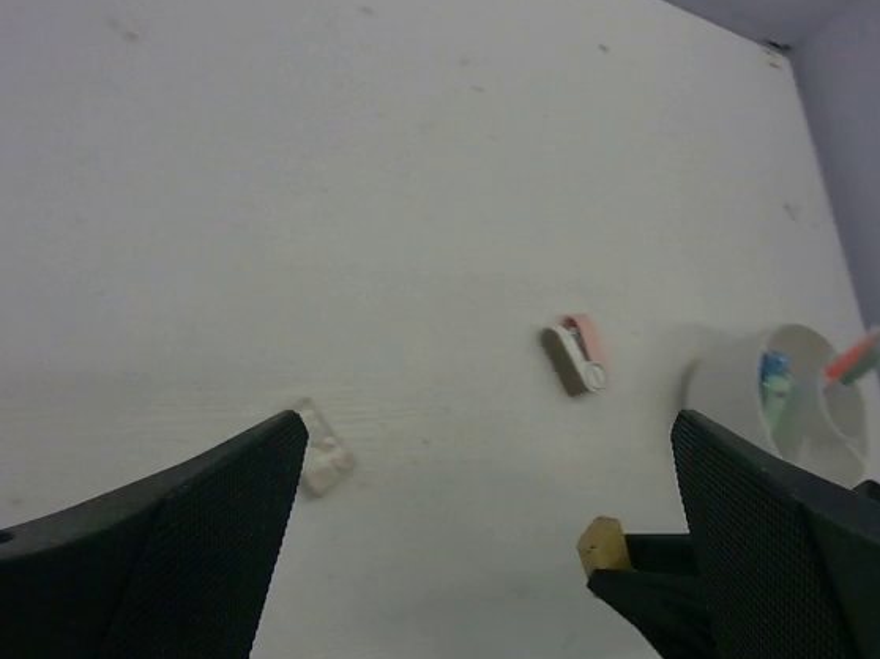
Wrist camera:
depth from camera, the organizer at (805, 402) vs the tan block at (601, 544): farther
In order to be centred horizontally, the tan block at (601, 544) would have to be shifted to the left.
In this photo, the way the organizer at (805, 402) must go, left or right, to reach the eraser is left.
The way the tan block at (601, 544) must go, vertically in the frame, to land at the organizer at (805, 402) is up.
